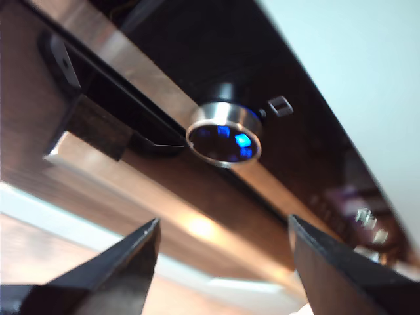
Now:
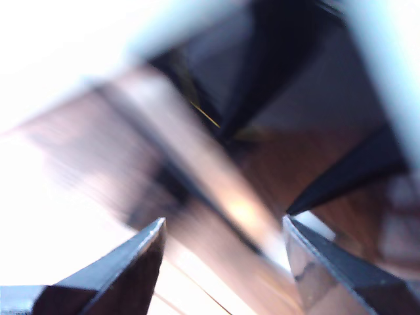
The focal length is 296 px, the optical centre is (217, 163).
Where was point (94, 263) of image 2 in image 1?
on the gripper
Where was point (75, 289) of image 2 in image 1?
on the gripper
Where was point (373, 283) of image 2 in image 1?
on the gripper
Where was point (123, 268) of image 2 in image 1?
on the gripper
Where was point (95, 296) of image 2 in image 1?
on the gripper
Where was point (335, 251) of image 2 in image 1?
on the gripper
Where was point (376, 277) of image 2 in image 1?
on the gripper
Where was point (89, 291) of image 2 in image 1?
on the gripper
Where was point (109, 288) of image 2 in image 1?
on the gripper
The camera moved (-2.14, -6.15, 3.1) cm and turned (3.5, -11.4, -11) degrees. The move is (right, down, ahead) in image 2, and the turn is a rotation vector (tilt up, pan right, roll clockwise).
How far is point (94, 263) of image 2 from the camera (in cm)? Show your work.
Match in image 1: it moves with the camera, so can't triangulate
Estimated depth ~ 9.2 cm
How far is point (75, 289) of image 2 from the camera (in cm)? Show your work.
Match in image 1: it moves with the camera, so can't triangulate
Estimated depth ~ 6.6 cm
